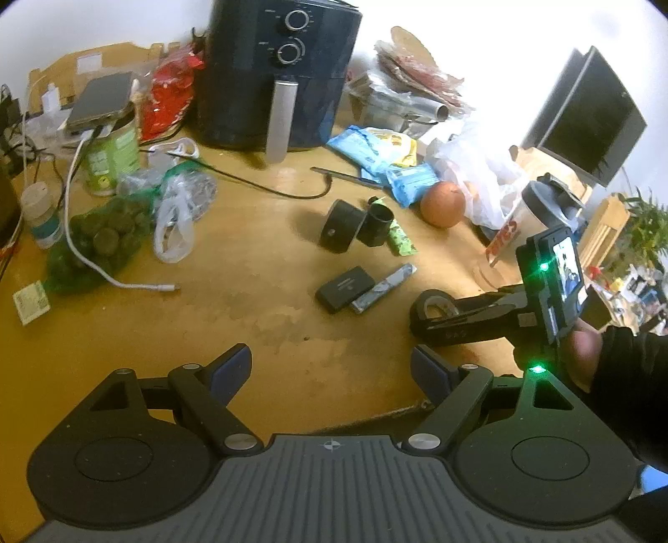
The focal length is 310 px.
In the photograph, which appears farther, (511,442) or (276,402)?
(276,402)

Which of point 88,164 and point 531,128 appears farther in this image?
point 531,128

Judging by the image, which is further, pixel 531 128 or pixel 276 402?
pixel 531 128

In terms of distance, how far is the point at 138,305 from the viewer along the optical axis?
281mm

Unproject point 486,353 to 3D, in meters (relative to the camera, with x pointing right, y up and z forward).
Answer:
(0.204, -0.098, 0.363)

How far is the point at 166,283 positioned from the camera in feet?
1.01

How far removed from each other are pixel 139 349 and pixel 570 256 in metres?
0.41

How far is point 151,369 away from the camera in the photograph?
248mm

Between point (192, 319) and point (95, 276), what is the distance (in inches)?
4.91

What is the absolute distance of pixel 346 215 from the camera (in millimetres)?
365

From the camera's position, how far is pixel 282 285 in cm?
34.8

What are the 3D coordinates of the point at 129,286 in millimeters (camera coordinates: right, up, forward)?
(-214, -8, 281)

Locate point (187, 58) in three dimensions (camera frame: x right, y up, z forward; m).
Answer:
(-0.235, 0.362, 0.375)

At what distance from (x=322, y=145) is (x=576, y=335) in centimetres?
53.4

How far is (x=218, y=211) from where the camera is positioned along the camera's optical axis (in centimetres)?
39.4

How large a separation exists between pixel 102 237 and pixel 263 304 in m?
0.20

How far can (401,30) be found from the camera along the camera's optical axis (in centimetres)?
46.7

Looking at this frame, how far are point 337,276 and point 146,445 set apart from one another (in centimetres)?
31.1

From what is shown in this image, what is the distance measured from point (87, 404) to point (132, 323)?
0.798ft

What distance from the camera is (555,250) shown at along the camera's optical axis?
0.654ft

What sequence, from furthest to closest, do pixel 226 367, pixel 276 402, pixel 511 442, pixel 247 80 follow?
pixel 247 80
pixel 276 402
pixel 226 367
pixel 511 442

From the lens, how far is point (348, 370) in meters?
0.30

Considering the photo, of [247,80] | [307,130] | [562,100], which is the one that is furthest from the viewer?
[562,100]
